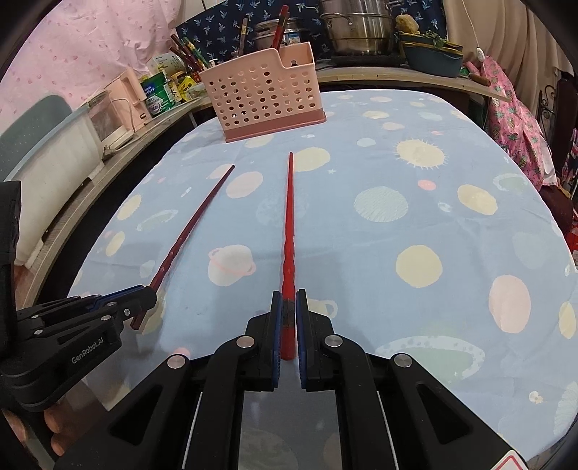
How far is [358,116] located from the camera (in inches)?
12.69

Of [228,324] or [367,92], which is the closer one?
[228,324]

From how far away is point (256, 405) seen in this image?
107 mm

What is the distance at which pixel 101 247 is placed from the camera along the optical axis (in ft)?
0.881

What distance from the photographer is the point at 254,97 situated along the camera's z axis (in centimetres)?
30.1

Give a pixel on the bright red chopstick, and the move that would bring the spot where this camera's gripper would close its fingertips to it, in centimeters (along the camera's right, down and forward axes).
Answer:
[289,224], offset (-0.2, -5.2, 6.1)

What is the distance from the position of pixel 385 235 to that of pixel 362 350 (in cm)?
11.2

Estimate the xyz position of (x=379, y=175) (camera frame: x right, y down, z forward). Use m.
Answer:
(0.091, -0.069, 0.209)

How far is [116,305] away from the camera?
11.3 centimetres

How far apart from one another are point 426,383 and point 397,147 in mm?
262

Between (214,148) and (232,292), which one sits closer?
(232,292)

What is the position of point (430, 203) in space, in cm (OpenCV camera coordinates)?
(12.5, -3.6, 17.1)

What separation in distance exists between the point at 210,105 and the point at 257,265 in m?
0.691

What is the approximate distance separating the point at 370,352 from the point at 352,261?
67mm

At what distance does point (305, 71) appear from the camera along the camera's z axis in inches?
10.56

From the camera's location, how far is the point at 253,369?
0.228ft

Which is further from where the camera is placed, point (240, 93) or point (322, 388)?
point (240, 93)

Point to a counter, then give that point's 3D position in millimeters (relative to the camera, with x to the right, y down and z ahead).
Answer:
(397, 78), at (303, -465, 449)

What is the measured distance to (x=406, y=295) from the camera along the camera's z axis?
0.422 ft
